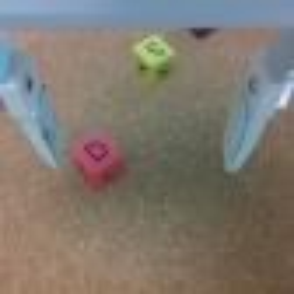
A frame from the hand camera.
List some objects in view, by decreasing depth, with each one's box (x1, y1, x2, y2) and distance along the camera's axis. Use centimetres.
yellow letter cube: [133, 35, 175, 88]; 39.6 cm
red letter cube: [70, 133, 122, 189]; 33.0 cm

